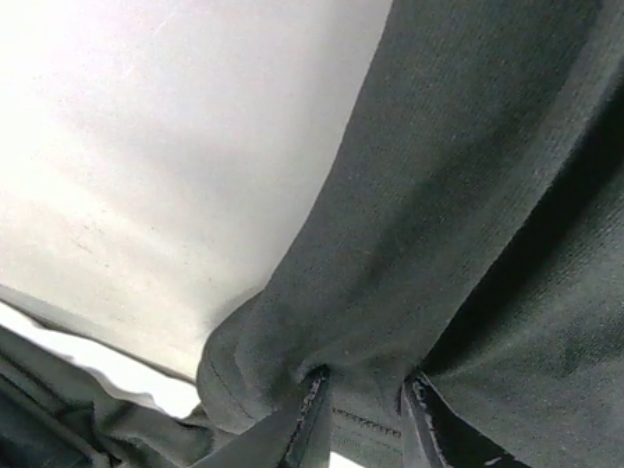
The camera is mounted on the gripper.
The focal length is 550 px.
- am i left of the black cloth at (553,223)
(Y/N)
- Y
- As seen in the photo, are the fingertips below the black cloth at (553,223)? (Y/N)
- Y
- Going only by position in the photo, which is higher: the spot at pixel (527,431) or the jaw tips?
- the jaw tips
